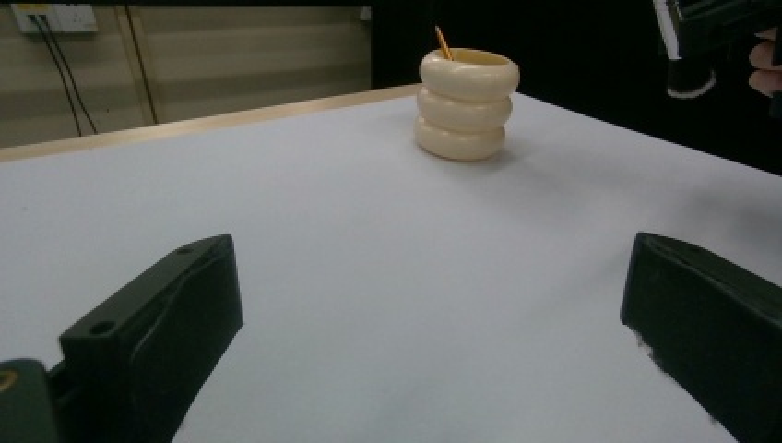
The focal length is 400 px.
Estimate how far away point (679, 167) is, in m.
0.466
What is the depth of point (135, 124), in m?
1.379
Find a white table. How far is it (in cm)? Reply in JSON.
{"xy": [369, 229], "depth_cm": 31.3}
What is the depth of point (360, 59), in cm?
183.8
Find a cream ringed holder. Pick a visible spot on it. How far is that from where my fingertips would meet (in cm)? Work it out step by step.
Where the fingertips would meet: pixel (425, 248), depth ~ 11.4 cm
Cream ringed holder: pixel (465, 104), depth ~ 39.6 cm
Ahead = object depth - fingertip depth = 39.6 - 11.4 = 28.2 cm
Right of the fingertips ~ 6.4 cm
Down from the fingertips ~ -12.4 cm
Straight-line distance = sqrt(ahead**2 + right**2 + down**2) = sqrt(28.2**2 + 6.4**2 + (-12.4)**2) = 31.5 cm
